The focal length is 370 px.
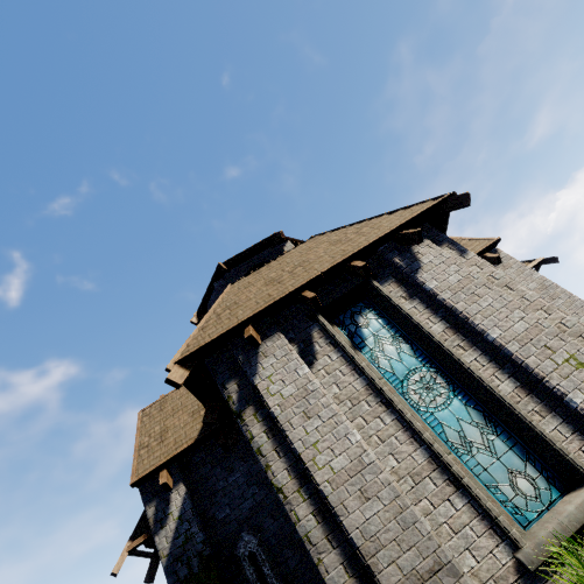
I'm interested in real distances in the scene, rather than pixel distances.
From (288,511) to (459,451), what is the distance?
2811 mm

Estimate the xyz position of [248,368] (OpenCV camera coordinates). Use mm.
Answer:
(-806, 1458, 6954)

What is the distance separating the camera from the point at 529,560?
14.7 ft

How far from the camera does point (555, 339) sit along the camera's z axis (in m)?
6.15

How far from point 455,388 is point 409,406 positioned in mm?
852

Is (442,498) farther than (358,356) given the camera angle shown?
No

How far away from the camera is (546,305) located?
6.80 metres

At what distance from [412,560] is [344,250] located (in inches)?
233

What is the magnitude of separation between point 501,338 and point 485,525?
2945 mm

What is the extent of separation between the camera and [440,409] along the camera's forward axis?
6167 millimetres

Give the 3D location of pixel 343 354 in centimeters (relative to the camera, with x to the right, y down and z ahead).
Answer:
(97, 120, 699)

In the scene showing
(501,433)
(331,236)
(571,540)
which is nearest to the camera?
(571,540)

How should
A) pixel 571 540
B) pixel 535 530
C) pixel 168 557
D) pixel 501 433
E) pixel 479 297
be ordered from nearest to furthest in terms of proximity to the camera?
pixel 571 540
pixel 535 530
pixel 501 433
pixel 479 297
pixel 168 557

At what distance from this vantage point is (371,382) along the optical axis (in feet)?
21.4

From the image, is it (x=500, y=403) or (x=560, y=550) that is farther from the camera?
(x=500, y=403)

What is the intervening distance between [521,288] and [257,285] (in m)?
5.82

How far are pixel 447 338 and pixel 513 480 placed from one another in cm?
245

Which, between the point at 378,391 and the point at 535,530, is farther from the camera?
the point at 378,391

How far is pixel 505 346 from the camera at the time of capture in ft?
20.5

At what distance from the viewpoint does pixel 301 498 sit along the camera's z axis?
5547 mm

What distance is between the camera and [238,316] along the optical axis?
25.5ft

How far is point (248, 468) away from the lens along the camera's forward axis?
29.2 ft

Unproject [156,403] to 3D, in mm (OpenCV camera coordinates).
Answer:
(-4438, 3703, 12186)
